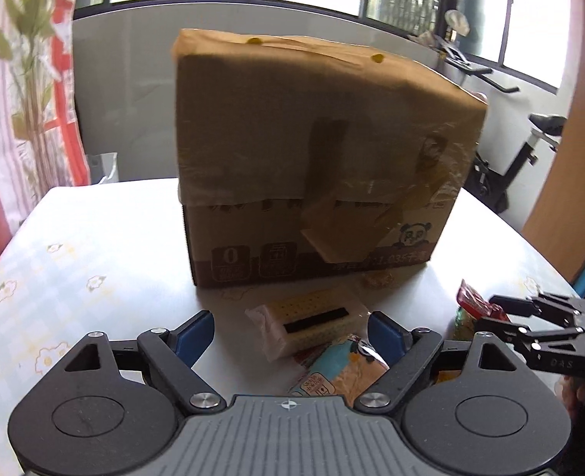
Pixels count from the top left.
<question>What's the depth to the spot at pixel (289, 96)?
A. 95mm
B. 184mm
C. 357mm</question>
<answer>B</answer>
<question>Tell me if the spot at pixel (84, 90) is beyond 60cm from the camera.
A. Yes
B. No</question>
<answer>A</answer>
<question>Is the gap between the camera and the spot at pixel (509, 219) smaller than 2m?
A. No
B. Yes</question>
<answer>B</answer>
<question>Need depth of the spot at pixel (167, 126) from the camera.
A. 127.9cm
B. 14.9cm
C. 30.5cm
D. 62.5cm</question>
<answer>A</answer>
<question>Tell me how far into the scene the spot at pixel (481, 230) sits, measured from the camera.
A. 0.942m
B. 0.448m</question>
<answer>B</answer>
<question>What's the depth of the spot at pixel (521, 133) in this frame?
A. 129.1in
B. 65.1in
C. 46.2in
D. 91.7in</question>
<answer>C</answer>
